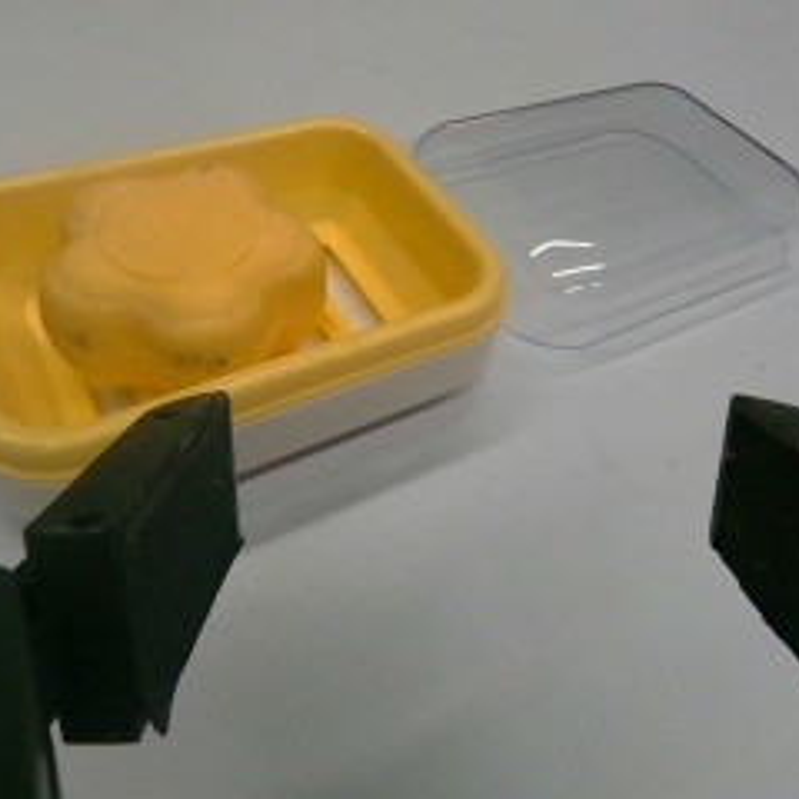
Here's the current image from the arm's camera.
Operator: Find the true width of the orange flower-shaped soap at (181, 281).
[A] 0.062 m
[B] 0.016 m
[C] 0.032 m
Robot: A
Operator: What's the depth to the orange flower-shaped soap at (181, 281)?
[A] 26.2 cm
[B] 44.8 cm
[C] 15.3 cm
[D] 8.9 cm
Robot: C
